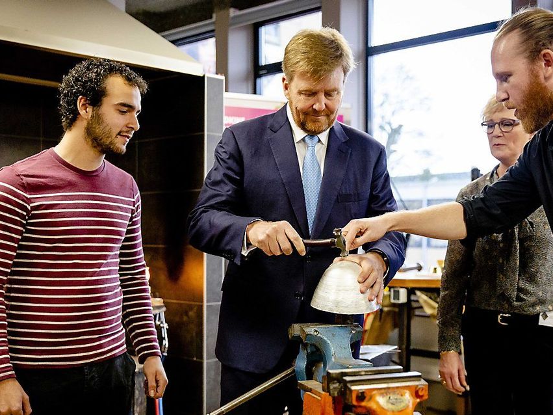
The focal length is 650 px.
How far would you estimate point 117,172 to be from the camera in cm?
234

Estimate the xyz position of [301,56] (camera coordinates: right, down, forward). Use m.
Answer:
(0.08, -0.46, 1.98)

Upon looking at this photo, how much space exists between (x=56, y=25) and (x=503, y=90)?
305cm

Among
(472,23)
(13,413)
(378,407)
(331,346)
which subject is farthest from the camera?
(472,23)

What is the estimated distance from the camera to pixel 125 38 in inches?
170

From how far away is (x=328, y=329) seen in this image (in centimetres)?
159

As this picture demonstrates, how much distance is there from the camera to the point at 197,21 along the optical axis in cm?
724

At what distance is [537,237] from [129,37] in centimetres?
302

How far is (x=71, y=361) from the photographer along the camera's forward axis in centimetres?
205

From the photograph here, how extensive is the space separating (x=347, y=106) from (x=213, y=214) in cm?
343

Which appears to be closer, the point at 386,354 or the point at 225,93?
the point at 386,354

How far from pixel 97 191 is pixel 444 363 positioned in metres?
1.45

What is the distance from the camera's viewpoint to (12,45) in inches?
151

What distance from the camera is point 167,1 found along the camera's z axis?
23.5 feet

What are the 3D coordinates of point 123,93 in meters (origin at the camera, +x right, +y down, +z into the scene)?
(-0.56, -0.41, 2.40)

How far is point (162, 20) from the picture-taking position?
24.7 ft

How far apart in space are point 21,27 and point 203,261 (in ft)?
6.17

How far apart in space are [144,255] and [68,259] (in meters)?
3.10

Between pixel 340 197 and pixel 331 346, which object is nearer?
pixel 331 346

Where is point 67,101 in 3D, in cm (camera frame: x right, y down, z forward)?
(-75, -38, 236)

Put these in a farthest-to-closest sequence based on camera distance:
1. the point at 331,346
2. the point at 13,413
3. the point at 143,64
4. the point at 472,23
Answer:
1. the point at 472,23
2. the point at 143,64
3. the point at 13,413
4. the point at 331,346

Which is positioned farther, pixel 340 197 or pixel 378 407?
pixel 340 197

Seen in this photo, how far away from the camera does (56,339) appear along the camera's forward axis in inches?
80.0
